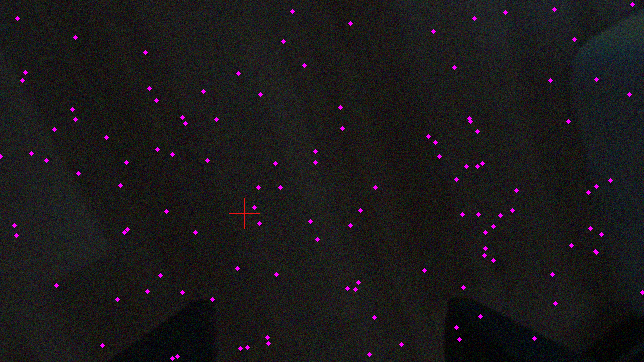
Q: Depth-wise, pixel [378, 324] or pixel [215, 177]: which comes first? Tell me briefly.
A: Pixel [215, 177] is nearer the lens.
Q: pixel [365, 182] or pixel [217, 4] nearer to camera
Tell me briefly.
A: Pixel [217, 4], it seems.
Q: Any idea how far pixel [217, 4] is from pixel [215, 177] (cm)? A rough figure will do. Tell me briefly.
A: I get 7 centimeters.
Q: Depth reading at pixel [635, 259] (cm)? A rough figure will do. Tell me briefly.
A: About 37 centimeters.
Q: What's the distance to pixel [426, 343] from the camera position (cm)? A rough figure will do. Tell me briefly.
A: Maybe 35 centimeters.
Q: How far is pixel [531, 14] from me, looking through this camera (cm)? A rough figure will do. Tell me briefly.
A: Around 34 centimeters.
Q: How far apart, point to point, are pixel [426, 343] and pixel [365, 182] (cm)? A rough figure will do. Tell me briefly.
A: Roughly 10 centimeters.
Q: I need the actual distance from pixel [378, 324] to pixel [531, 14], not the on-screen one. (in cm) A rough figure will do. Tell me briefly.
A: Around 18 centimeters, point to point.
